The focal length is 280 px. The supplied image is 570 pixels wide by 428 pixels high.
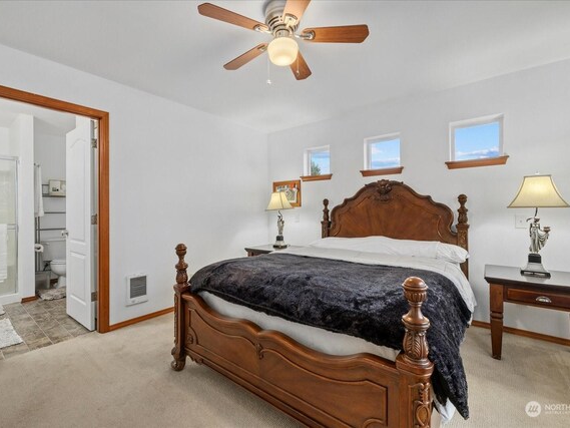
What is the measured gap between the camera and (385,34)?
2.16 meters

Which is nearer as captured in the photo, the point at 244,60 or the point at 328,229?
the point at 244,60

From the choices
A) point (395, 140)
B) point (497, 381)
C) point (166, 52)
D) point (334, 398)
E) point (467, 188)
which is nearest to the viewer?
point (334, 398)

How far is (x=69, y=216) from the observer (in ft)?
10.8

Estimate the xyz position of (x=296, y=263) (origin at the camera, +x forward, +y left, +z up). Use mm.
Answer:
(2405, -92, -416)

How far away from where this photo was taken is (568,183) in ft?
8.34

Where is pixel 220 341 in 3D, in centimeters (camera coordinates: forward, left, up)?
(192, 44, -86)

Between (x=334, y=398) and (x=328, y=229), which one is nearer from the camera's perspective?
(x=334, y=398)

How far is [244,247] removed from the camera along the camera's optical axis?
177 inches

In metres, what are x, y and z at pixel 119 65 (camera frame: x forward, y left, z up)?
(2.62, 1.53, 1.37)

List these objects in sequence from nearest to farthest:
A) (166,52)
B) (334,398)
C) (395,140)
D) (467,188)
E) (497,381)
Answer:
1. (334,398)
2. (497,381)
3. (166,52)
4. (467,188)
5. (395,140)

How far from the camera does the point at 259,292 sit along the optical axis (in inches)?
69.1

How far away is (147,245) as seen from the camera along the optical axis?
10.6ft

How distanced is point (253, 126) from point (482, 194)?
3213 mm

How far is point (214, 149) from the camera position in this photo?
401 cm

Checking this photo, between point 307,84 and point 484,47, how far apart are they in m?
1.56

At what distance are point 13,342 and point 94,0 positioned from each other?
118 inches

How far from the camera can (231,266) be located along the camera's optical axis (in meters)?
2.15

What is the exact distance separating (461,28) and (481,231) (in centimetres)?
190

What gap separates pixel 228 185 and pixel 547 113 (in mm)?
3649

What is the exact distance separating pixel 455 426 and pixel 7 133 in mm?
6306

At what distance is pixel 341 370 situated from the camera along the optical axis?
133 centimetres
